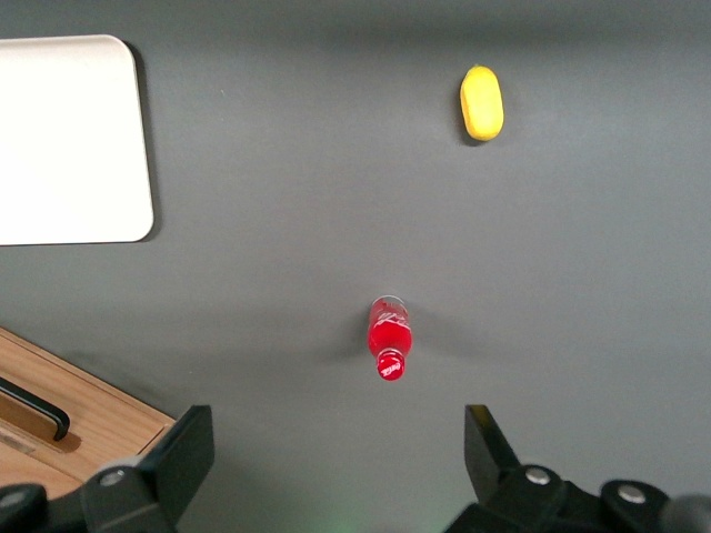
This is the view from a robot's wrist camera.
Pixel (176,223) appears at a camera distance of 58.9 centimetres.
The image puts pixel (528,370) at a depth of 61.9 centimetres.
Pixel (122,28) is at a depth of 54.1 centimetres.
As the crow flies, pixel (576,265) to pixel (640,378) is 19.9 centimetres.
The camera is separated from pixel (104,124) by 56.4 centimetres.
The distance from the camera to pixel (576,265) is 58.9 centimetres.
Pixel (640,378) sits 61.8 centimetres from the camera.
